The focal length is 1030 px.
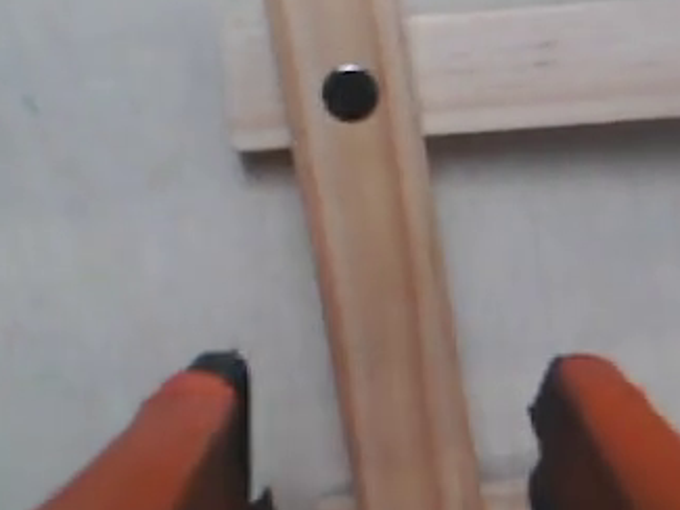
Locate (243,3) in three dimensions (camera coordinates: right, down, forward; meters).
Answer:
(-0.013, -0.034, 0.140)

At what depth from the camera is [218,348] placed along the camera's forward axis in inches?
6.03

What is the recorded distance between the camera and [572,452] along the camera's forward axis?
0.106m

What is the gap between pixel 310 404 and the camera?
0.156 meters

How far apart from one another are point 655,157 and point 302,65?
0.057 metres

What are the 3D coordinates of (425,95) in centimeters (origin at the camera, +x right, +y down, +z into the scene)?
(1.1, -2.1, 13.2)

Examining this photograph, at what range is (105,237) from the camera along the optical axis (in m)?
0.148

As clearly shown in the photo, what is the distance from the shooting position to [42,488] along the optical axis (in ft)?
0.514

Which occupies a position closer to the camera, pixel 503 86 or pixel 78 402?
pixel 503 86

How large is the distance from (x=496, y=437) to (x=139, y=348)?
5.5 cm

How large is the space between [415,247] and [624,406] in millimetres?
40

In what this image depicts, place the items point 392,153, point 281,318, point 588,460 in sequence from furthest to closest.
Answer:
point 281,318
point 392,153
point 588,460

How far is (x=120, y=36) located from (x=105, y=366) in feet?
0.155

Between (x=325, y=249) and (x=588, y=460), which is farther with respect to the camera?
(x=325, y=249)

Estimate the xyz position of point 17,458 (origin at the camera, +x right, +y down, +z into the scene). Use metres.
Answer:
(-0.046, 0.029, 0.155)

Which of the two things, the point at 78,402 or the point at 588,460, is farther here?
the point at 78,402

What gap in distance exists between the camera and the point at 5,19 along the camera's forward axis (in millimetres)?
139

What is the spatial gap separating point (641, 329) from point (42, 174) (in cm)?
9.1

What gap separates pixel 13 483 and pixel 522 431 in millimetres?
75

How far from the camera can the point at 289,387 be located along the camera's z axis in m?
0.155

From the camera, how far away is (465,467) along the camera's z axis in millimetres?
144

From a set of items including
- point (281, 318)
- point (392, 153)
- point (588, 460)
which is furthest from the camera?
point (281, 318)

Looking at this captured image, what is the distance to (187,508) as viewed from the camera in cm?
9.0
